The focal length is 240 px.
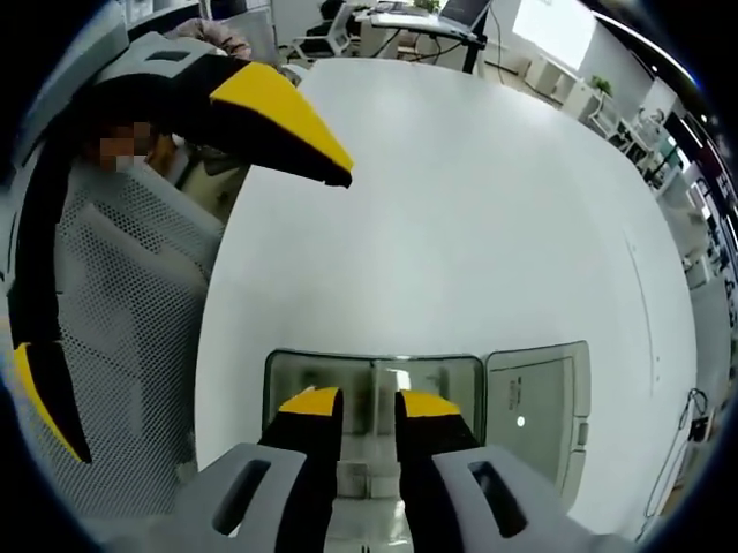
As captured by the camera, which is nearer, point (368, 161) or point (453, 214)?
point (453, 214)

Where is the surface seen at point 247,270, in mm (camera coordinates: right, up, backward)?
(-100, 10, -182)

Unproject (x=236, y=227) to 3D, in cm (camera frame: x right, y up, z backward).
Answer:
(-12.2, 5.0, -19.7)

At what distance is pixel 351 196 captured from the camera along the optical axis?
21.4cm

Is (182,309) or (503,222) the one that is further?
(503,222)

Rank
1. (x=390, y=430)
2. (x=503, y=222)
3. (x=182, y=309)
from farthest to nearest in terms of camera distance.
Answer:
(x=503, y=222) > (x=182, y=309) > (x=390, y=430)

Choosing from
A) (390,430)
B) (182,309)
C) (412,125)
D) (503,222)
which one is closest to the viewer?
(390,430)

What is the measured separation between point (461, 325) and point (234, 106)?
0.18 meters

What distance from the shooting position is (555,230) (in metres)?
0.22

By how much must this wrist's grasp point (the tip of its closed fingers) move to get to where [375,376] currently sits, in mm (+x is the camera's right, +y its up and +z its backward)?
(0, -2, -30)

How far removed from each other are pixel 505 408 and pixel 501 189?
8.77 inches

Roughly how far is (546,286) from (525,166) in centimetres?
18.1

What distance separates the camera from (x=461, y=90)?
342mm

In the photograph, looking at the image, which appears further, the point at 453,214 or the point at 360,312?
the point at 453,214

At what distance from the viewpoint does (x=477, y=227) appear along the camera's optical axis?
0.21 m

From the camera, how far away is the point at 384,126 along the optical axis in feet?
0.86

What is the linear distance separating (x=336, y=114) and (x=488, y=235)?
249 millimetres

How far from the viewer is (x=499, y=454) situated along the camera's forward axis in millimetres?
50

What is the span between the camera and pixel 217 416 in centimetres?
13.6

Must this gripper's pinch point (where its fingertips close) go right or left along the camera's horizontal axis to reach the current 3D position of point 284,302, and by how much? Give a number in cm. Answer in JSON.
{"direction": "left", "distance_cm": 6.8}

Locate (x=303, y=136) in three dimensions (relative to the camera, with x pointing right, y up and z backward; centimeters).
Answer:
(-1.7, 3.8, -5.4)

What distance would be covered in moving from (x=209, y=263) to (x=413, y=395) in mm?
203

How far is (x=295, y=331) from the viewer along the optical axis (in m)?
0.17

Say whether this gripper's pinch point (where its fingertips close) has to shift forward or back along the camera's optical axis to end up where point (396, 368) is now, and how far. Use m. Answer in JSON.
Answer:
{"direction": "forward", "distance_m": 0.033}

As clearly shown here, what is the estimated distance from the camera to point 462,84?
359mm

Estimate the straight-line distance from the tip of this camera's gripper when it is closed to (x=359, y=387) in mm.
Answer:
30

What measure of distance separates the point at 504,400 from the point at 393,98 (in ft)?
1.32
